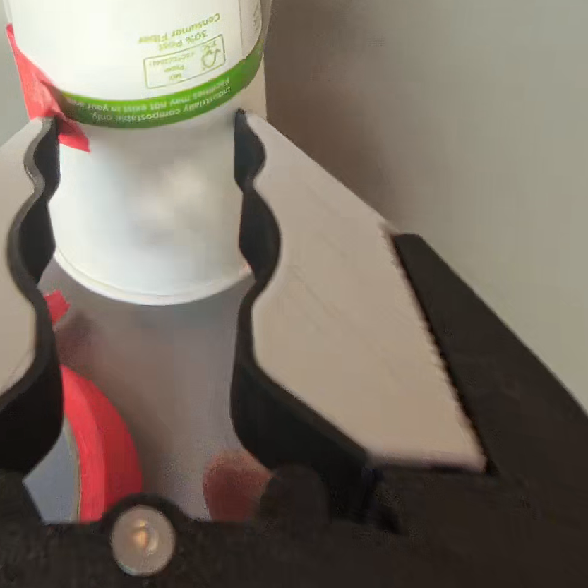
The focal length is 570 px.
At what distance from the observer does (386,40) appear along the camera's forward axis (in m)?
0.233

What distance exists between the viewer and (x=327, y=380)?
3.07 inches

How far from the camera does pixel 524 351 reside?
0.088 meters

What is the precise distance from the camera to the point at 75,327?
21.2 centimetres

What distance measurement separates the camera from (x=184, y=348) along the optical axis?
0.658 ft

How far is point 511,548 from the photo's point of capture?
0.224ft

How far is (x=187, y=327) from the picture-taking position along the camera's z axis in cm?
20.3

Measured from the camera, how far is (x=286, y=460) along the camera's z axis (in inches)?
3.09

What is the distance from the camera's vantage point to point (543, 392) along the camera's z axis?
8.3cm
